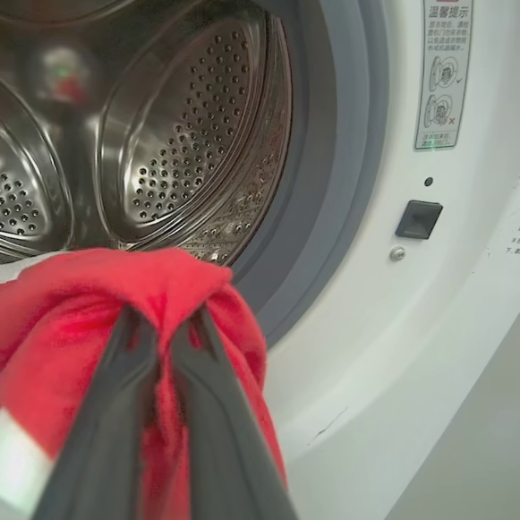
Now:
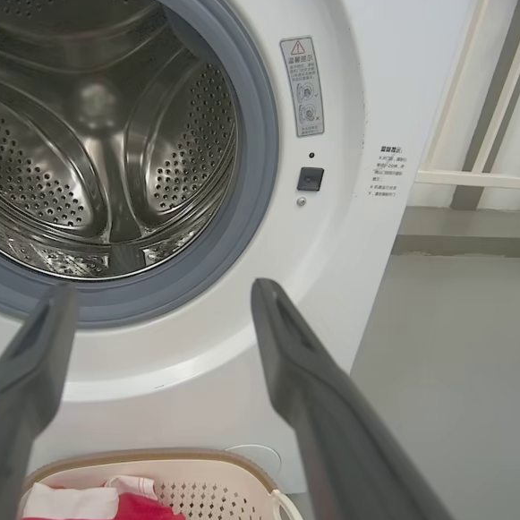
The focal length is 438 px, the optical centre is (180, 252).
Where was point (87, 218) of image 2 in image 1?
[43, 226]
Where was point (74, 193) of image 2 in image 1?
[27, 193]
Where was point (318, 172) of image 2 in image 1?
[432, 210]
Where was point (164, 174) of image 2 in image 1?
[148, 175]
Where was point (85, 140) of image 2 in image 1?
[45, 123]
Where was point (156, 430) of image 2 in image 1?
out of view
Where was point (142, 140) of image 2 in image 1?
[124, 130]
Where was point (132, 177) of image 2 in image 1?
[106, 177]
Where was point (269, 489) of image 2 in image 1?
out of view
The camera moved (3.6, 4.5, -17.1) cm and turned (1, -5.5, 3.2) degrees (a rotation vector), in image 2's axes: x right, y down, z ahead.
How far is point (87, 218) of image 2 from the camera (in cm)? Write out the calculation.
Same point in image 1: (43, 226)
Lens distortion: small
Corrected for the turn = (43, 226) rotated by (-1, 5.5, -3.2) degrees = (87, 241)
Disparity in y = 241 - 218 = 23 px
Pixels from centre = 241 - 252 = -11 px
Depth = (focal length × move down - pixels from centre × move ahead) / disparity = (438 × 4.5 - (-11) × (-17.1)) / 23 = (1971 - 188.1) / 23 = 1782.9 / 23 = 77.5 cm
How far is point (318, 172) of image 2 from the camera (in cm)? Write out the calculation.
Same point in image 1: (432, 210)
Lens distortion: small
Corrected for the turn = (432, 210) rotated by (-1, 5.5, -3.2) degrees = (488, 199)
Disparity in x = 488 - 318 = 170 px
Pixels from centre = 488 - 180 = 308 px
Depth = (focal length × move right - pixels from centre × move ahead) / disparity = (438 × 3.6 - 308 × (-17.1)) / 170 = (1576.8 - (-5266.8)) / 170 = 6843.6 / 170 = 40.3 cm
